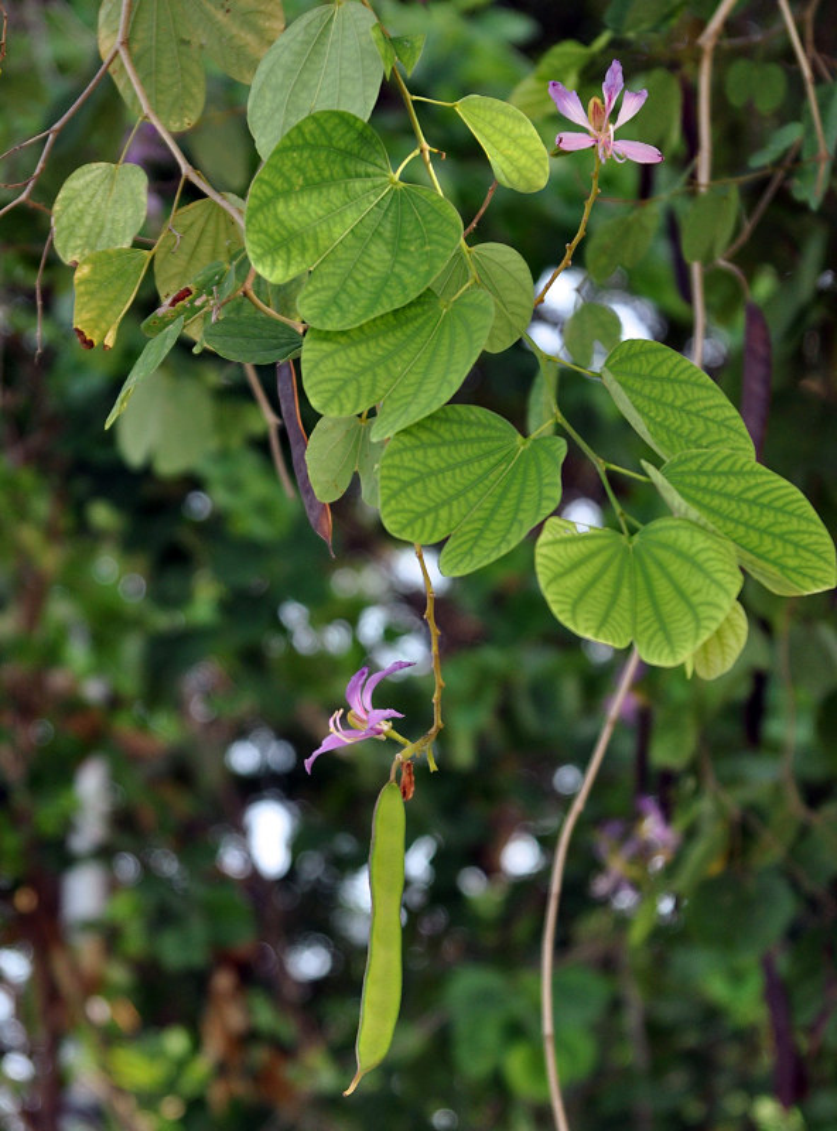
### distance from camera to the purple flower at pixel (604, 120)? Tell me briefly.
Approximately 111.0 cm.

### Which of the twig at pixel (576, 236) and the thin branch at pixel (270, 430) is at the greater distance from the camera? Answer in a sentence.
The thin branch is further away.

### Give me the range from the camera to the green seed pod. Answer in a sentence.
The camera is 110.1 cm from the green seed pod.

